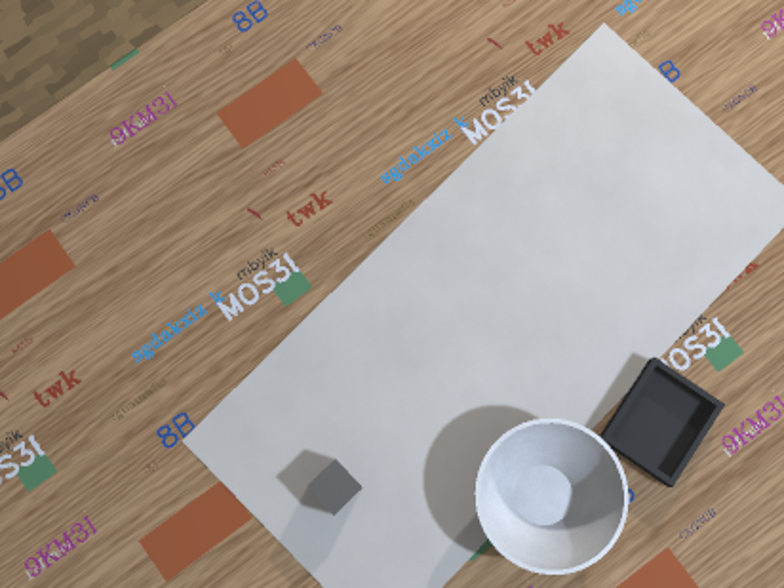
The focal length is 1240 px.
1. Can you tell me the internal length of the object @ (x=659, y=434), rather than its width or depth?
6.2 centimeters
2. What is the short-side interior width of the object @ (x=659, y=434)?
5.1 centimeters
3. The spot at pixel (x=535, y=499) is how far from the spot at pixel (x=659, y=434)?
10.1 centimeters
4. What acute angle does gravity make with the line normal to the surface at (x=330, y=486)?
0°
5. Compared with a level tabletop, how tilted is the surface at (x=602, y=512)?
55°
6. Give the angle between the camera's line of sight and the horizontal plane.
81°
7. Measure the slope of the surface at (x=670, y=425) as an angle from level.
0°
